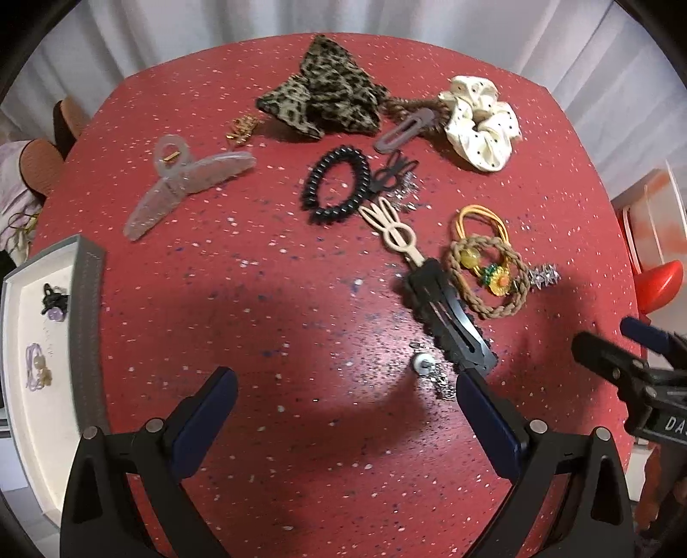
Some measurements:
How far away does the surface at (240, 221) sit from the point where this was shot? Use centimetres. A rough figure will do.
It's 16 centimetres away.

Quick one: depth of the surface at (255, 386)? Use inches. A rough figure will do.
Around 5 inches.

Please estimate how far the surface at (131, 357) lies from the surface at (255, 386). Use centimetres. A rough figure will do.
It comes to 10 centimetres.

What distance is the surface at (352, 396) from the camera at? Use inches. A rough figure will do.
Around 5 inches.

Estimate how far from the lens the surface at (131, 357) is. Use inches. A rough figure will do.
It's 5 inches away.

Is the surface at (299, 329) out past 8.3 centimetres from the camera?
Yes

